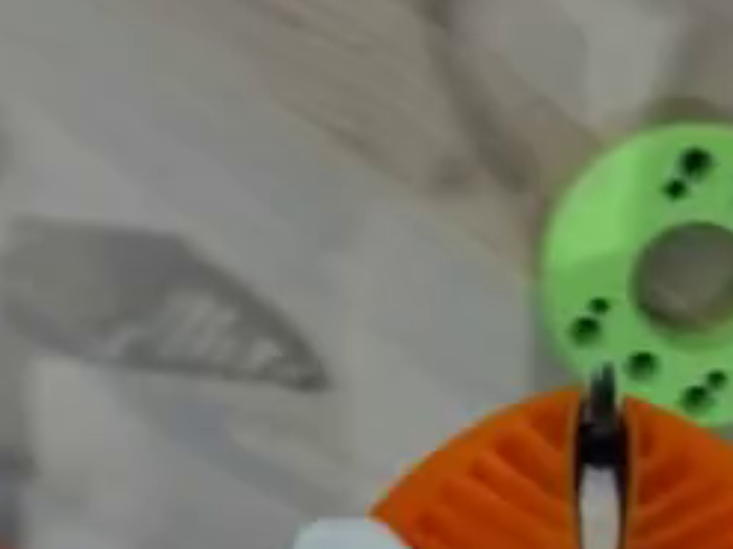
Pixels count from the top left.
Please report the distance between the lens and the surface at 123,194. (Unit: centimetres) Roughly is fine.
34 centimetres

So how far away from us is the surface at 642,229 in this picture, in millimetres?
294 millimetres

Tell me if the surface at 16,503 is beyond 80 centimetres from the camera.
No

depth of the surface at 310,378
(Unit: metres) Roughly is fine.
0.35 metres

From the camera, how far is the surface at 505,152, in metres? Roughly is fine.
0.31 metres

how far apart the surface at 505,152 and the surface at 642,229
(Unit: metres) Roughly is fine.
0.05 metres

